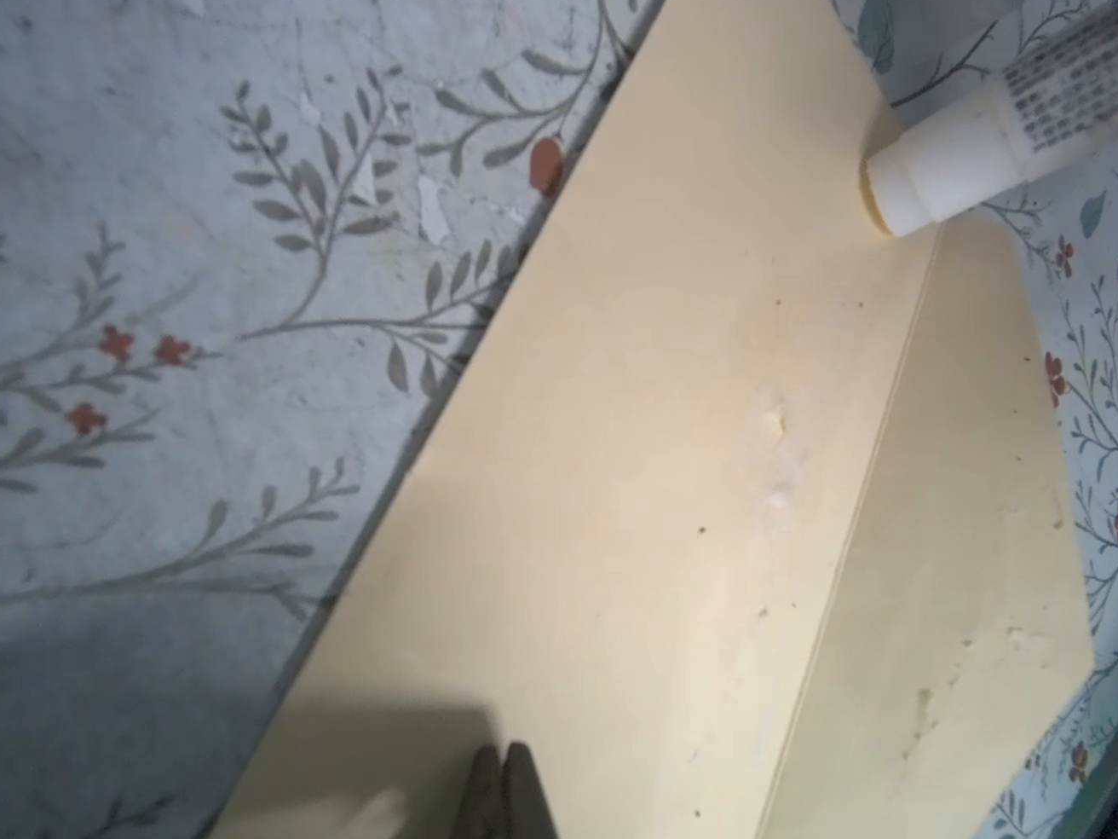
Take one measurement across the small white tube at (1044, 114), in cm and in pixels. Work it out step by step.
Real size: about 2.3 cm
Edge pixels: (1018, 61), (1068, 163)
Size in the image = sqrt((1068 - 1018)^2 + (163 - 61)^2) = 114 px
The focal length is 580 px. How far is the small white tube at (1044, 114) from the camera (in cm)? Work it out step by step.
Distance = focal length * real size / size in the image = 580 * 2.3 / 114 = 11.7 cm
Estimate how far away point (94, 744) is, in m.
0.07
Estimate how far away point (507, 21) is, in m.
0.10
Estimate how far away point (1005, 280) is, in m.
0.19
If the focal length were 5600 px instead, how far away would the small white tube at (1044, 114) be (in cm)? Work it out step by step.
Distance = focal length * real size / size in the image = 5600 * 2.3 / 114 = 113.0 cm
